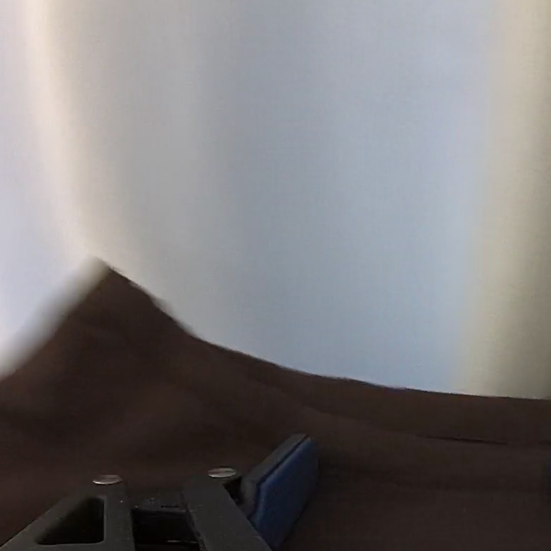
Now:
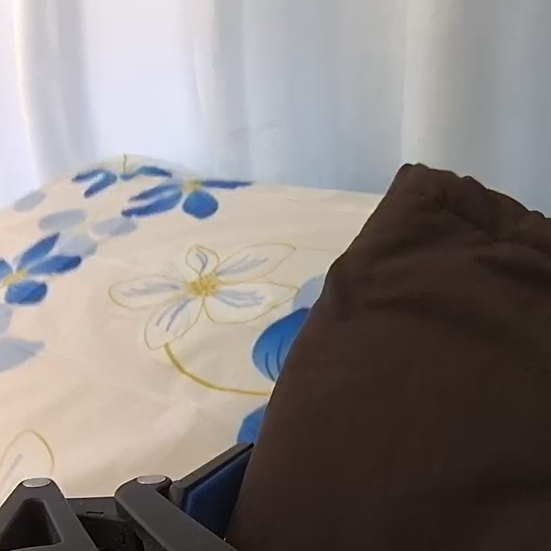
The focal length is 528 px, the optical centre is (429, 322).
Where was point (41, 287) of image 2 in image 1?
out of view
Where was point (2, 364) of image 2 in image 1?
out of view
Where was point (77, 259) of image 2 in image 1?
out of view
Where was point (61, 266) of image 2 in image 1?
out of view
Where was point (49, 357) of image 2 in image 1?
out of view
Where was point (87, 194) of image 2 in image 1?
out of view
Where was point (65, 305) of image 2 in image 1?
out of view
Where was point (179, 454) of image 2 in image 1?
out of view
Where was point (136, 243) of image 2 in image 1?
out of view
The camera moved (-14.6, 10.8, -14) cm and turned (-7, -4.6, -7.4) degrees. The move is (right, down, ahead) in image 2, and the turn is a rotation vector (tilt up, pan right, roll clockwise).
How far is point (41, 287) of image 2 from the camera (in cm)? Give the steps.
Match in image 1: out of view, so can't triangulate
Depth: about 26.7 cm
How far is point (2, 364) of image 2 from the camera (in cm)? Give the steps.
Match in image 1: out of view, so can't triangulate
Depth: about 20.8 cm
